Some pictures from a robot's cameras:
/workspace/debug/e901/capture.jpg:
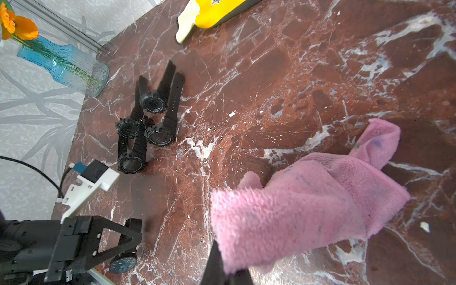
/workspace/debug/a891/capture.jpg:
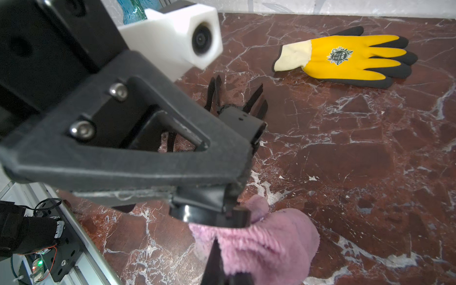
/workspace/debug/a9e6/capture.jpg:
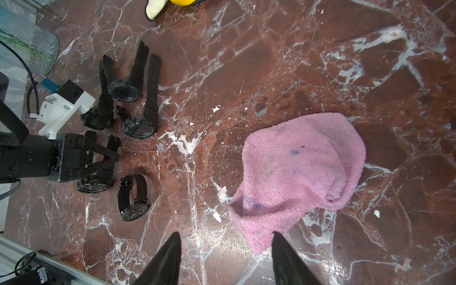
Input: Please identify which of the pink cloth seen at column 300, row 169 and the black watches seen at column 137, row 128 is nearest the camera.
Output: The pink cloth.
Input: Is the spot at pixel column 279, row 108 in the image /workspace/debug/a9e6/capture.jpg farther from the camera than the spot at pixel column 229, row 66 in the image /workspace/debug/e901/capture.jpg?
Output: No.
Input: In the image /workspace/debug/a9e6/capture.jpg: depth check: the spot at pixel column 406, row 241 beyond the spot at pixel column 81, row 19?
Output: No.
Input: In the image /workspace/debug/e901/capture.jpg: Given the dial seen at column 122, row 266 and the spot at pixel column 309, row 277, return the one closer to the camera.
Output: The spot at pixel column 309, row 277.
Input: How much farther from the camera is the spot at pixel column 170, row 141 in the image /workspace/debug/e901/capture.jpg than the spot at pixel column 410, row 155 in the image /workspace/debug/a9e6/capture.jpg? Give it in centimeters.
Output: 14.5 centimeters.
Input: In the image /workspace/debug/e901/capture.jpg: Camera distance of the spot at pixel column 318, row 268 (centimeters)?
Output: About 17.8 centimeters.
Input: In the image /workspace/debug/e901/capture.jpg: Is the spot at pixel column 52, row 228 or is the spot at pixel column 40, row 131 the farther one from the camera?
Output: The spot at pixel column 40, row 131.
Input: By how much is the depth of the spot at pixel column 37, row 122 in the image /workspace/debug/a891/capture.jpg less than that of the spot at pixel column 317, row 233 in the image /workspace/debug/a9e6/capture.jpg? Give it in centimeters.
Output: 14.4 centimeters.
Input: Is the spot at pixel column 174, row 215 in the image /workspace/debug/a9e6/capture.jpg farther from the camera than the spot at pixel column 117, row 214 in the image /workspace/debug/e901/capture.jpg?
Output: No.
